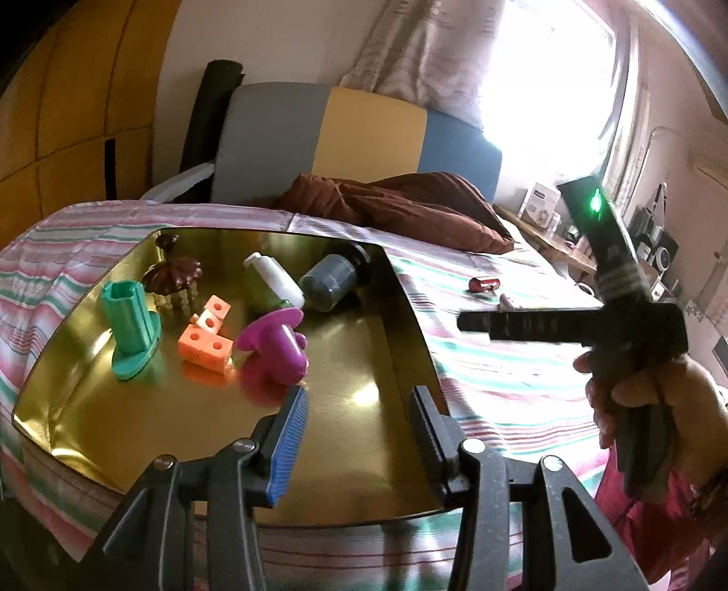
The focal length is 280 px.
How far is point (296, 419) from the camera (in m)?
0.10
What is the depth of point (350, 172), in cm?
92.0
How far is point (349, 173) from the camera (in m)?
0.92
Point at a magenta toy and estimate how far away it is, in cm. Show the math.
Location: (271, 335)
Edges: (258, 319), (308, 363)
Apparent size = √((308 - 258)² + (363 - 319)²) = 67 px
True size ≈ 4.8 cm
Distance from the camera = focal length · true size / apparent size = 280 · 4.8 / 67 = 20.1 cm
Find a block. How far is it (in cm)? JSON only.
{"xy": [200, 348], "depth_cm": 18.2}
